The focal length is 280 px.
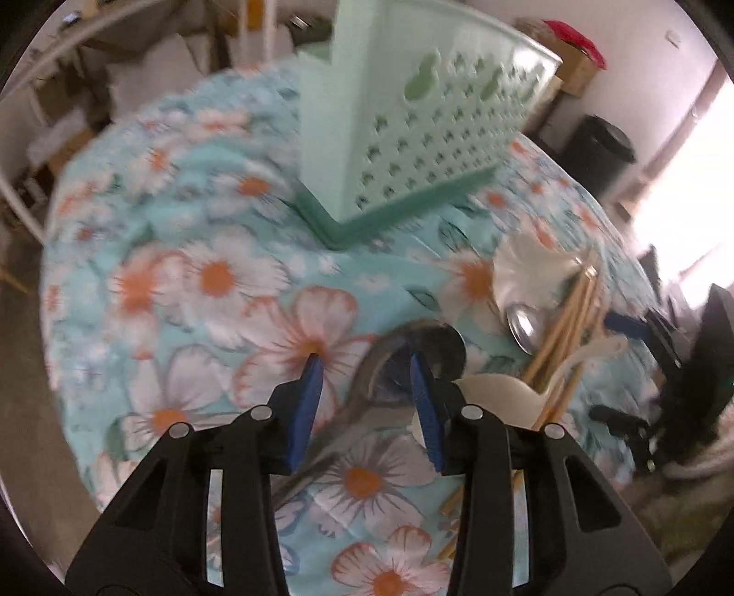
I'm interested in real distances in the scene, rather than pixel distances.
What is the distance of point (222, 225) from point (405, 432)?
0.474ft

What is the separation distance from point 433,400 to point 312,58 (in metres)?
0.142

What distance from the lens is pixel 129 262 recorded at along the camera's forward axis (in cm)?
12.1

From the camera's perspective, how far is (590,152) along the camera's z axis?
3.118 feet

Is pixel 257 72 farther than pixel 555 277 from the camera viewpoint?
Yes

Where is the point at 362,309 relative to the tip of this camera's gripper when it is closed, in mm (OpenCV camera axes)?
(-3, -27, 5)

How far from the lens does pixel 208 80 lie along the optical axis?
22.9 cm

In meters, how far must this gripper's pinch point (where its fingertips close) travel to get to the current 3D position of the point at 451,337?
0.049

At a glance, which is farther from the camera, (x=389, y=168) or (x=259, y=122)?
(x=259, y=122)

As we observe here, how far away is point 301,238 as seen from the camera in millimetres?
157

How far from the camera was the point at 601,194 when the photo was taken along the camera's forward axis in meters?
1.024

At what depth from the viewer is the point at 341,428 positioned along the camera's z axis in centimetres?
11.7

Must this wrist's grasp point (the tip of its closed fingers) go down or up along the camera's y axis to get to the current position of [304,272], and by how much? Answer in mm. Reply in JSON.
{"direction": "up", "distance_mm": 45}

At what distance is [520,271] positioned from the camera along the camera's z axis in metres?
0.177

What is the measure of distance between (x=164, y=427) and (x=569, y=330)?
0.838 ft

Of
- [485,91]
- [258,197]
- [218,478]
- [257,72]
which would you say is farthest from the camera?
[257,72]

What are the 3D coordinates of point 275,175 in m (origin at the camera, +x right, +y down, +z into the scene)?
(-0.063, -0.080, 0.174)

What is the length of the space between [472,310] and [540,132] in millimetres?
1883

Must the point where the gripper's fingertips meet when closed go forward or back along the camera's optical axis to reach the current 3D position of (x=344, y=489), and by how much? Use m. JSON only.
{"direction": "back", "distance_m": 0.028}

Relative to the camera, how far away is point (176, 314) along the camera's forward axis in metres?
0.112

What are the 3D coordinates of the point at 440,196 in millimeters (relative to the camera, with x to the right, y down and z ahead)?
(52, -68, 190)

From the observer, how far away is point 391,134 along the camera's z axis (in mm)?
114

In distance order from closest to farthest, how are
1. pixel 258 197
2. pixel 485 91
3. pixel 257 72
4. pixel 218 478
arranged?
pixel 218 478 → pixel 485 91 → pixel 258 197 → pixel 257 72

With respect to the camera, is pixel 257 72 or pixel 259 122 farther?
pixel 257 72

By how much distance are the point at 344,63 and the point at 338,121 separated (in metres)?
0.027

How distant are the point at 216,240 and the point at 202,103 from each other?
0.640ft

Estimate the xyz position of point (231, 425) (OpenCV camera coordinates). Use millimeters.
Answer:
(-39, 38, 68)
